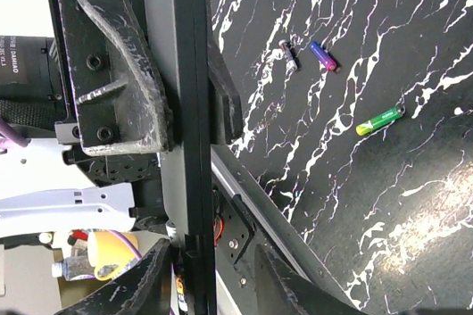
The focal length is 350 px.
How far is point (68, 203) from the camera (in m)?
0.411
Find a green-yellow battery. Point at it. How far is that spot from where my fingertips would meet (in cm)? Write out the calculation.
Where the fingertips would meet: at (218, 252), depth ~ 14.9 cm
Green-yellow battery: at (378, 121), depth ~ 32.1 cm
Forward = object depth - fingertip depth = 32.1 - 14.9 = 17.2 cm
Right of the fingertips ~ 14.5 cm
Down from the fingertips ~ -9.8 cm
Straight-line distance = sqrt(forward**2 + right**2 + down**2) = sqrt(17.2**2 + 14.5**2 + (-9.8)**2) = 24.5 cm
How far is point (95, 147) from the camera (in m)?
0.139
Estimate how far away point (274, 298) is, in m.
0.088
